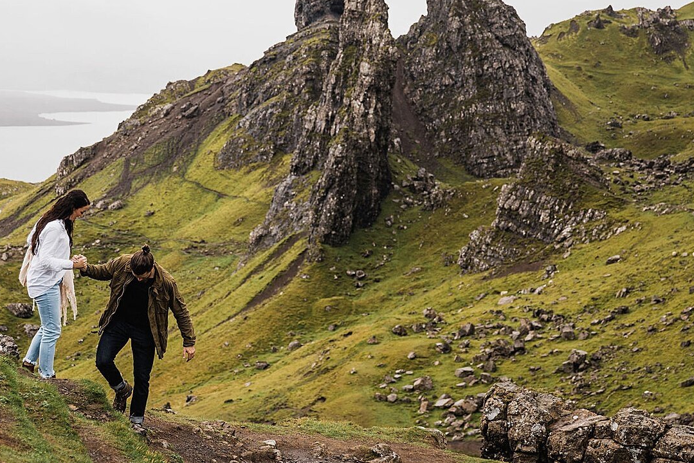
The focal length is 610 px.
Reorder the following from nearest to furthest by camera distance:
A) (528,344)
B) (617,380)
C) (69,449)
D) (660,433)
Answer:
(69,449)
(660,433)
(617,380)
(528,344)

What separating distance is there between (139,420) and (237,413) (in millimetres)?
46132

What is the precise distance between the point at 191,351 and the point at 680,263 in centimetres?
6823

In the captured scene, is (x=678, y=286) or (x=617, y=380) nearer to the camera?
(x=617, y=380)

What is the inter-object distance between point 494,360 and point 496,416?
2429 cm

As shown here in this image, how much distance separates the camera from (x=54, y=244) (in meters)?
17.2

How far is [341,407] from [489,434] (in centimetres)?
2264

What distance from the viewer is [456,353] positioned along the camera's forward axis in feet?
225

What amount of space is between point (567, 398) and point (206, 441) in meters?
39.6

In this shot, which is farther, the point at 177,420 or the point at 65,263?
the point at 177,420

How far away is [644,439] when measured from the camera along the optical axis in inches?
1380

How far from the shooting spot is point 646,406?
2090 inches

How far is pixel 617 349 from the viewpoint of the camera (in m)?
61.8

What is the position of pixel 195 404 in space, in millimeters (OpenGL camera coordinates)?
(-18170, -20437, -72461)

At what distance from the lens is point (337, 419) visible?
58717mm

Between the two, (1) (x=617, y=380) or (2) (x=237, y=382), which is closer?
(1) (x=617, y=380)

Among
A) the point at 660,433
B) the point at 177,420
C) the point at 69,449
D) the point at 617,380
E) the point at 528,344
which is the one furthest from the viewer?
the point at 528,344

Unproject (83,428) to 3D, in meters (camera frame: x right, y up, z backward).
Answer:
(-8.04, -5.98, -18.21)

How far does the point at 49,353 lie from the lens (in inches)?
766

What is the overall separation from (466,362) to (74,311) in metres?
54.3

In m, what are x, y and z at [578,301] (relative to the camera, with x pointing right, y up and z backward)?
(25.78, -7.60, -73.73)

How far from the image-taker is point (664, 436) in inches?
1384

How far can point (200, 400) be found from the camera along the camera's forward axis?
245 feet
